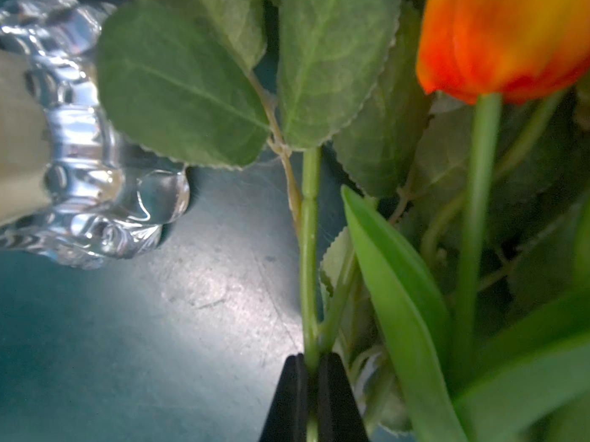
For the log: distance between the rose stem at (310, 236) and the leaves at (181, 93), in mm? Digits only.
48
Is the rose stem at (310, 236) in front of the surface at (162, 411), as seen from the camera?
yes
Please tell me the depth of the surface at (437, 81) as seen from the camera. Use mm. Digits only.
68
